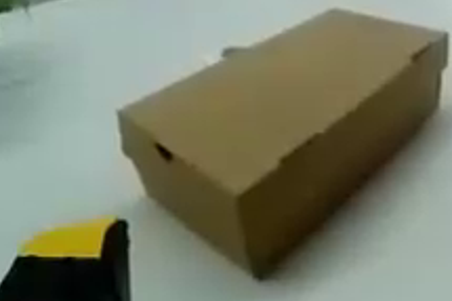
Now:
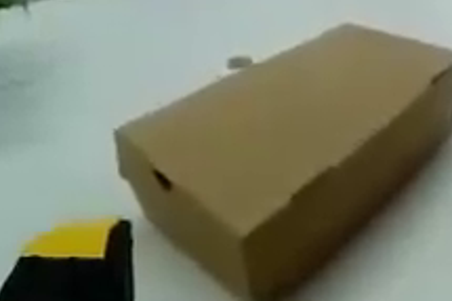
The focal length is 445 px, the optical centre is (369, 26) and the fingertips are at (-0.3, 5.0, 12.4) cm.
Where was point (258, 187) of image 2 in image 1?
[251, 154]
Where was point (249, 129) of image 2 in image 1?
[242, 104]
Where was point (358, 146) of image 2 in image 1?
[343, 115]
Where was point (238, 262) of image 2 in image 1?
[234, 223]
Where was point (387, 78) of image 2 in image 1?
[371, 57]
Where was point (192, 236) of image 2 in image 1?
[190, 208]
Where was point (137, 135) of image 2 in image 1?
[138, 115]
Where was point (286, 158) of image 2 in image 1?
[276, 127]
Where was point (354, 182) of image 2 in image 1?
[341, 151]
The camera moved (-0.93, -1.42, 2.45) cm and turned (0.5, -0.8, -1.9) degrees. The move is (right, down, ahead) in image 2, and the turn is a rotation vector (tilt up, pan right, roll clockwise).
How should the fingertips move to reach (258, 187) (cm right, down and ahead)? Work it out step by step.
Match in image 1: (251, 154)
Lens distortion: too large to triangulate
Estimated depth ≈ 25.2 cm
Right of the camera ≈ -6.7 cm
Down from the camera ≈ 9.8 cm
From the fingertips = (right, down, depth) - fingertips = (-6.7, 9.8, 25.2) - (-0.3, 5.0, 12.4) = (-6.4, 4.8, 12.8) cm
Between the fingers? no
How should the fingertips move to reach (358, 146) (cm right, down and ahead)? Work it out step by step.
Match in image 1: (343, 115)
Lens distortion: small
With the camera's turn undone = (343, 115) rotated by (-0.5, 0.8, 1.9) degrees = (346, 118)
Shift in y = 118 - 146 = -28 px
Pixels from centre = 118 - 26 = 92 px
Depth = (focal length × move down - pixels from centre × move ahead) / shift = (445 × (-1.42) - 92 × 2.45) / (-28) = (-631.9 - 225.4) / (-28) = -857.3 / (-28) = 30.6 cm
Right of the camera ≈ -0.8 cm
Down from the camera ≈ 8.4 cm
From the fingertips = (right, down, depth) - fingertips = (-0.8, 8.4, 30.6) - (-0.3, 5.0, 12.4) = (-0.5, 3.4, 18.2) cm
Between the fingers? no
